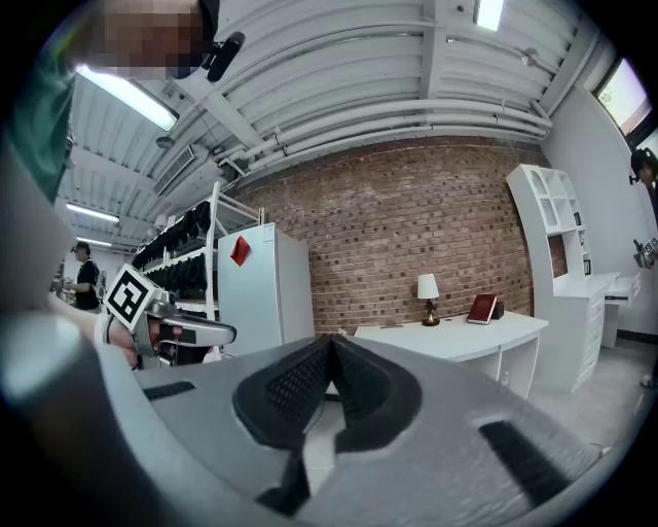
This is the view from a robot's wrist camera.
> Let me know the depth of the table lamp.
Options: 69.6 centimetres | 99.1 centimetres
99.1 centimetres
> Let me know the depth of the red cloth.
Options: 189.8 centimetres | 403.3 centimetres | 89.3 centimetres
89.3 centimetres
